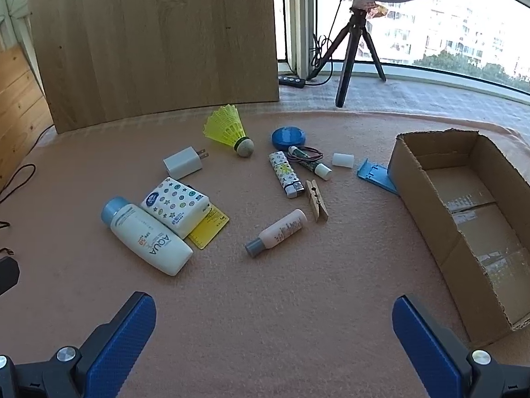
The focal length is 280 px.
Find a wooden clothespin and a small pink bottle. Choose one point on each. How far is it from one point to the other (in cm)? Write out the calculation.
Wooden clothespin: pixel (315, 198), depth: about 32.9 cm
Small pink bottle: pixel (283, 229), depth: about 29.5 cm
Difference in the image plane: about 5.2 cm
Depth difference = 32.9 - 29.5 = 3.4 cm
Total distance = sqrt(difference in the image plane^2 + depth difference^2) = sqrt(5.2^2 + 3.4^2) = 6.2 cm
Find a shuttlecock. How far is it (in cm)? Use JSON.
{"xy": [224, 128], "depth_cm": 39.2}
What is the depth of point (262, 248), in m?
0.290
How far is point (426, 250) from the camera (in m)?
0.284
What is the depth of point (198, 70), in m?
0.469
